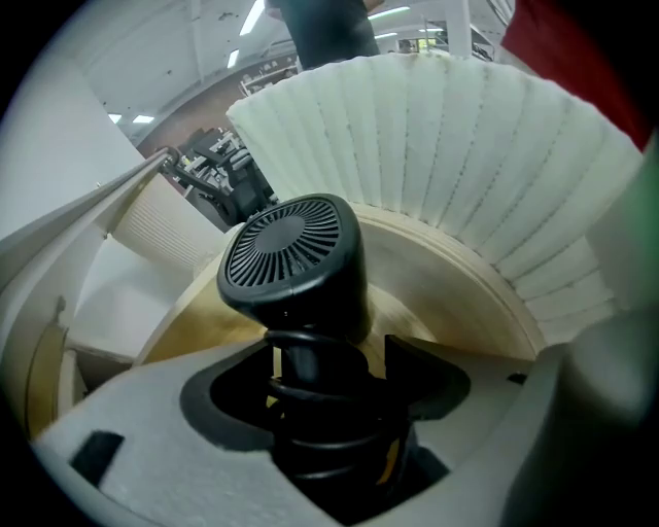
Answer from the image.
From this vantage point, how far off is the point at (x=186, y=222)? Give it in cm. 46.4 centimetres
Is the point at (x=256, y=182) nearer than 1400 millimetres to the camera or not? yes
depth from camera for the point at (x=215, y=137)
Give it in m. 2.216 metres
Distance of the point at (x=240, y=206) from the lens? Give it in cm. 110.3 centimetres
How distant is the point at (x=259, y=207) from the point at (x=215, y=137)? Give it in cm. 288.9 centimetres
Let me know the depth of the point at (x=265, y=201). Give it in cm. 121.5 centimetres
